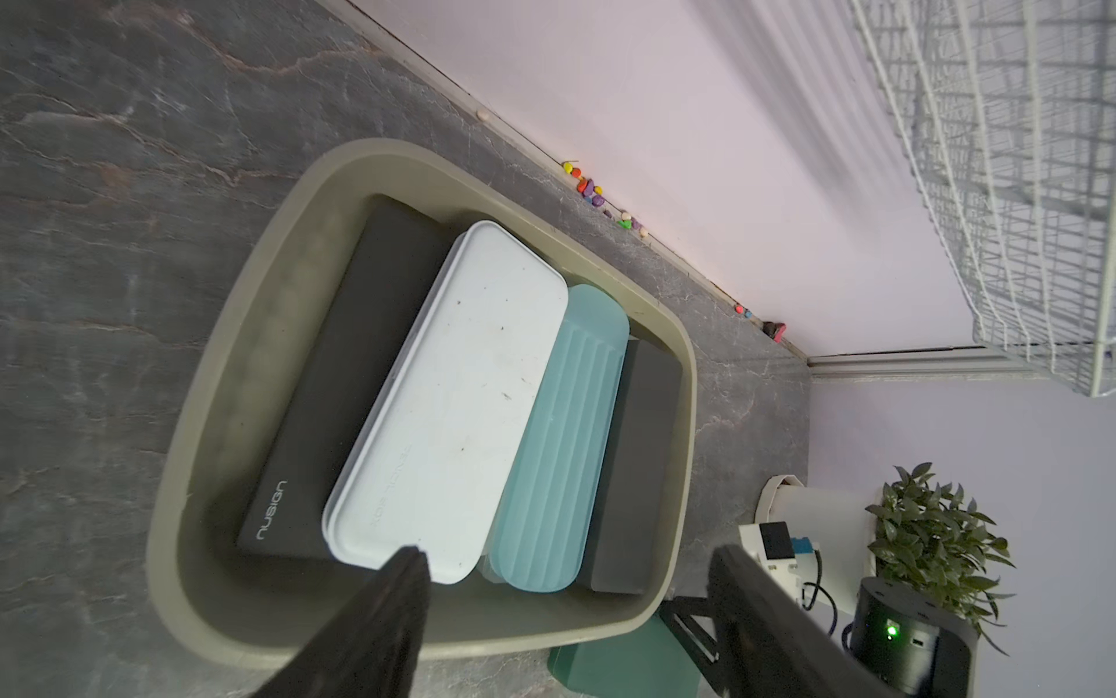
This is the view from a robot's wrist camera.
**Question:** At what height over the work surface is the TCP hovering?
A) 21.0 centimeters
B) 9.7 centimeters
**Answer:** A

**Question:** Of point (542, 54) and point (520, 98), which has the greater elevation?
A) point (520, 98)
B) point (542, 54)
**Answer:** B

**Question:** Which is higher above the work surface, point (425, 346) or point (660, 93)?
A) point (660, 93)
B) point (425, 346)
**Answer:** A

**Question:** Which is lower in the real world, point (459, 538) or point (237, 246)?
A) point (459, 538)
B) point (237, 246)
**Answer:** B

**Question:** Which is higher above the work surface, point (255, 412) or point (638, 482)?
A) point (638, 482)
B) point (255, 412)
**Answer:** A

